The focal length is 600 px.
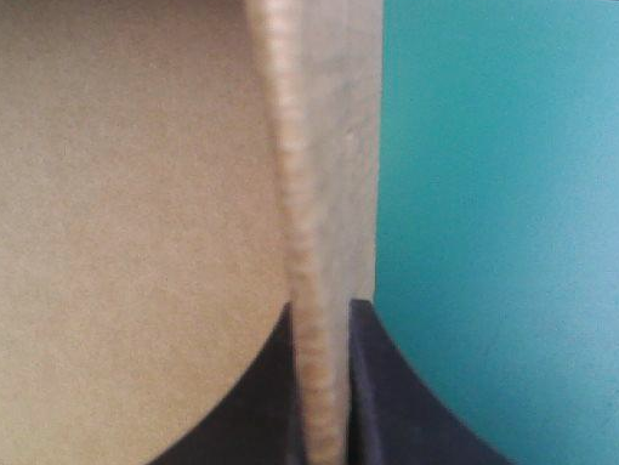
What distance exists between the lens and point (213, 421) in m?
0.079

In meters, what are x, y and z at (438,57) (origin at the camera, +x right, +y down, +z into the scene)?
(0.119, -0.161, 0.540)

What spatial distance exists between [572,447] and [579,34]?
1.046 feet

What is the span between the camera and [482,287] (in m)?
0.441

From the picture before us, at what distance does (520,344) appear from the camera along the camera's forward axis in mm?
415

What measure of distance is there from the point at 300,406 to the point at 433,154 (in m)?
0.442

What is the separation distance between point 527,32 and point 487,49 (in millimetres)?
35

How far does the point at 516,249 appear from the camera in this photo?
17.32 inches

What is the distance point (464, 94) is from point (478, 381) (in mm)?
242

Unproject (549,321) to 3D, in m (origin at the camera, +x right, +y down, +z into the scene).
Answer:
(0.162, 0.060, 0.411)

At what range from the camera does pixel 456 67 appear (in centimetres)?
52.7

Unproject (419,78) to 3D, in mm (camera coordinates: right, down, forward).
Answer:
(101, -142, 540)

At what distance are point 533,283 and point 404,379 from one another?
0.366 metres

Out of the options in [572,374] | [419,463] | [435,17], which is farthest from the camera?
[435,17]

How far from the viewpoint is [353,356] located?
9.7 cm

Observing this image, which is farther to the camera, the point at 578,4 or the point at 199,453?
the point at 578,4

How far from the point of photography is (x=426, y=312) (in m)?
0.452

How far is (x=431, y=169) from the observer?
1.634ft

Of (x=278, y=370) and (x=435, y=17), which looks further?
(x=435, y=17)

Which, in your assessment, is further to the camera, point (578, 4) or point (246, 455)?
point (578, 4)

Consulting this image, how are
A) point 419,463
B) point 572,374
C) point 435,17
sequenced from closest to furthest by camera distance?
point 419,463 < point 572,374 < point 435,17

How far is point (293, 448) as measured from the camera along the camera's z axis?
7.3 centimetres

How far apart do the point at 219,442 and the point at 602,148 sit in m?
0.439
